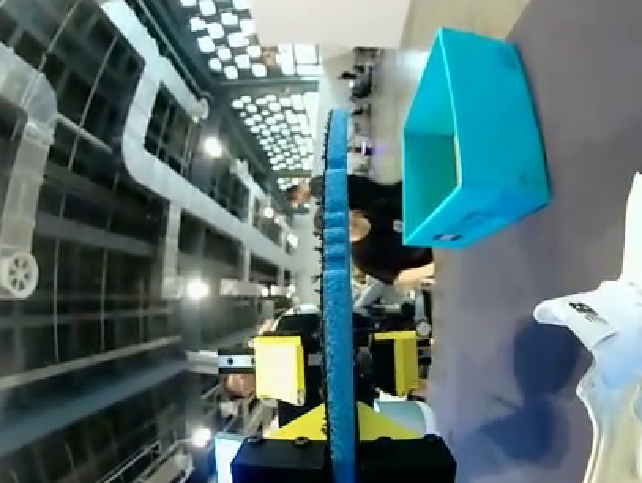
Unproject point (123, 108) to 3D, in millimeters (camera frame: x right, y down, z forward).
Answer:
(-3437, -2413, 4736)

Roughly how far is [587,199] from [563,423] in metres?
0.274

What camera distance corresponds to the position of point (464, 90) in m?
0.404

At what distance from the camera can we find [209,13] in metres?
5.080

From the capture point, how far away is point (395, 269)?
1.802 metres

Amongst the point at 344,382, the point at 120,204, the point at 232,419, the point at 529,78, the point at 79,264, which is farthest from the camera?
the point at 232,419

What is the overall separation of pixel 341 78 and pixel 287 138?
1902mm

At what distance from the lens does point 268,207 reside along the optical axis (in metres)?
7.883

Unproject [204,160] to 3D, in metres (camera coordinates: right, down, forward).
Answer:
(-2.701, -1.923, 7.235)

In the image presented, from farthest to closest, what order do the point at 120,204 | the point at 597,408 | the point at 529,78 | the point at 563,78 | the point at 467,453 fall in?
the point at 120,204 → the point at 467,453 → the point at 529,78 → the point at 563,78 → the point at 597,408

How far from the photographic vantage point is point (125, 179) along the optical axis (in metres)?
5.083

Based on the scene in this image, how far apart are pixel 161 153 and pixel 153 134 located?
45.1 cm

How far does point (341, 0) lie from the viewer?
4.394 meters

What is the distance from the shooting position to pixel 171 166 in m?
6.209

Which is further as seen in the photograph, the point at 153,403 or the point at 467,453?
the point at 153,403

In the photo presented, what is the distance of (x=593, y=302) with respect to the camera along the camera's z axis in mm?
136

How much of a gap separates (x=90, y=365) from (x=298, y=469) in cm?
580.7

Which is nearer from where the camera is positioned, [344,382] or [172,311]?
[344,382]

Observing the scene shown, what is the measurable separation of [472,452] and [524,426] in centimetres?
21.7

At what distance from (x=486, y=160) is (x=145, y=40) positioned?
6627 mm

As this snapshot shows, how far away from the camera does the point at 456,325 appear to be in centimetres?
71.9

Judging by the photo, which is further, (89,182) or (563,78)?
(89,182)

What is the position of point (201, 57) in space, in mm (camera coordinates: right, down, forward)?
(-2692, -4143, 6258)
